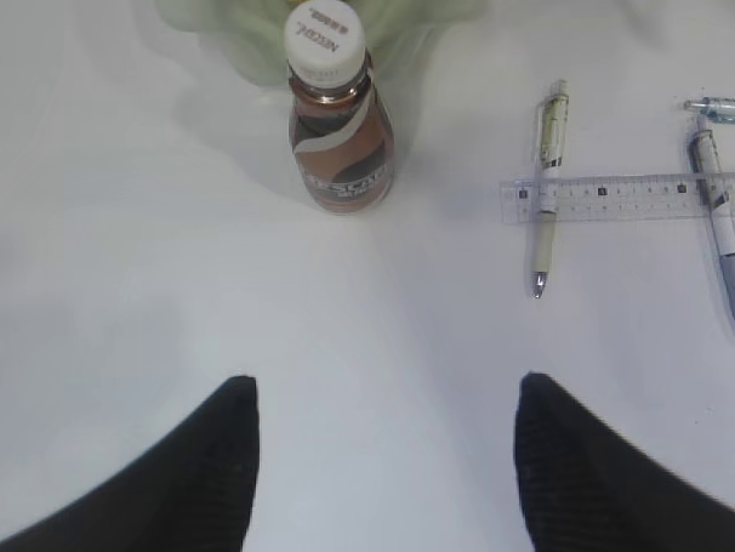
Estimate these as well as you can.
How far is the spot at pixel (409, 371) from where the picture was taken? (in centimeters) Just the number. 36.8
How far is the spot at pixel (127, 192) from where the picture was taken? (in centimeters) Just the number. 39.6
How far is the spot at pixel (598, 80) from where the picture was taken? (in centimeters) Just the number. 40.4
